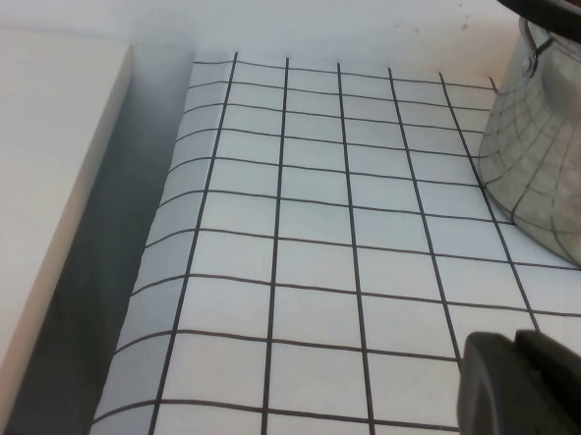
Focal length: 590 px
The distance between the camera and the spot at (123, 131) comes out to 62 cm.
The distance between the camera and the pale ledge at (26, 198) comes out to 38 cm.
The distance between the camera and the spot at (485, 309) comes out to 33 cm.
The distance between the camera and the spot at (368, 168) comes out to 43 cm.
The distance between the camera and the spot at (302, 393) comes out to 28 cm.
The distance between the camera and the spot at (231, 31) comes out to 55 cm.
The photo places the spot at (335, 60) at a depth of 56 cm.
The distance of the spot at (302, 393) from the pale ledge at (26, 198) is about 22 cm.
